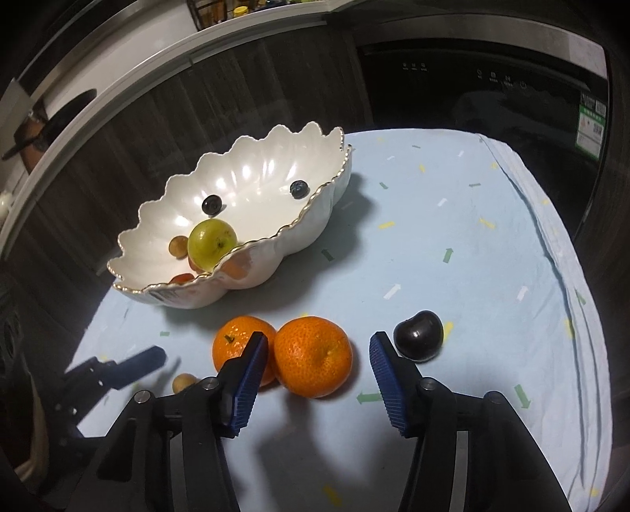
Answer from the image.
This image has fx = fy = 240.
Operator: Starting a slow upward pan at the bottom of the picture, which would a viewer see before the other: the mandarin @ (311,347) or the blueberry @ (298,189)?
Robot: the mandarin
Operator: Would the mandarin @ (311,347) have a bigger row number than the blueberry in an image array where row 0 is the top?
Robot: yes
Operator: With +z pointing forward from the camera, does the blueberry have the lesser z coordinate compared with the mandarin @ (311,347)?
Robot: no
